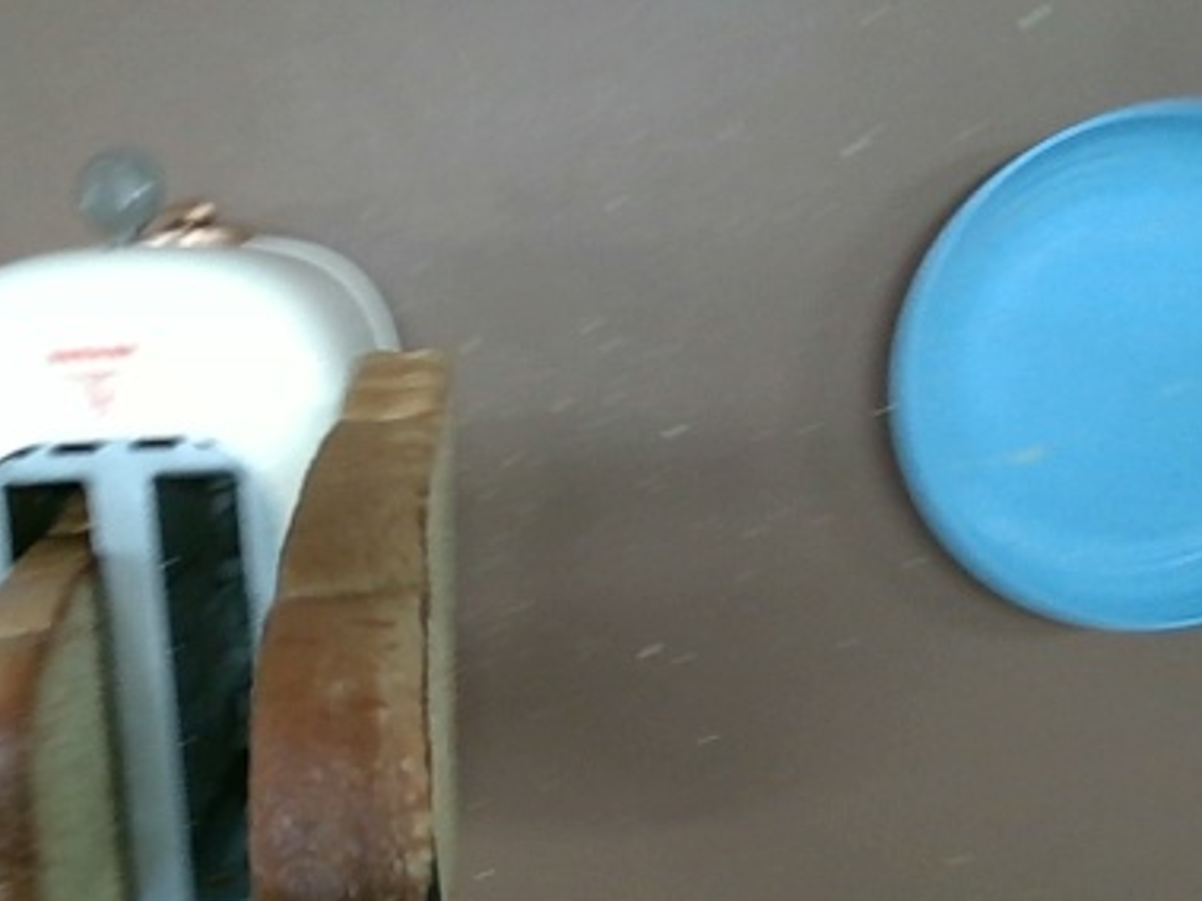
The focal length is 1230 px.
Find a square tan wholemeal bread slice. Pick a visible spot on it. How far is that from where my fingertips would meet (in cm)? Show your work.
Where the fingertips would meet: at (352, 896), depth ~ 16.4 cm
Square tan wholemeal bread slice: at (350, 680), depth ~ 12.8 cm
Ahead = object depth - fingertip depth = 12.8 - 16.4 = -3.6 cm
Right of the fingertips ~ 0.2 cm
Down from the fingertips ~ -3.6 cm
Distance = sqrt(ahead**2 + right**2 + down**2) = sqrt((-3.6)**2 + 0.2**2 + (-3.6)**2) = 5.1 cm
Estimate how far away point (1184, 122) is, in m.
0.447
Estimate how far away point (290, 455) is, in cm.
32.7
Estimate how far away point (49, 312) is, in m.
0.322
